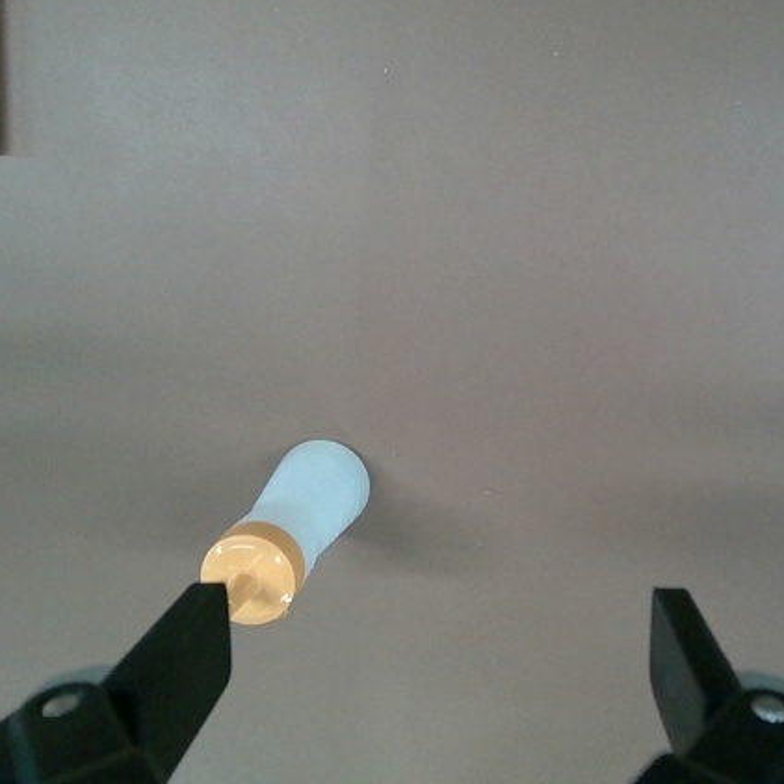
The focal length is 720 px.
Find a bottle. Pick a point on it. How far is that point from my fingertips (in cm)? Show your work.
Where the fingertips would meet: at (445, 602), depth ≈ 16.4 cm
Bottle: at (262, 560), depth ≈ 38.3 cm
Ahead = object depth - fingertip depth = 38.3 - 16.4 = 21.9 cm
Right of the fingertips ≈ -11.2 cm
Down from the fingertips ≈ 5.7 cm
Total distance = √(ahead² + right² + down²) = √(21.9² + (-11.2)² + 5.7²) = 25.2 cm
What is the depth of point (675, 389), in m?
0.519
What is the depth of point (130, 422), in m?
0.542
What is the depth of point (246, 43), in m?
0.495
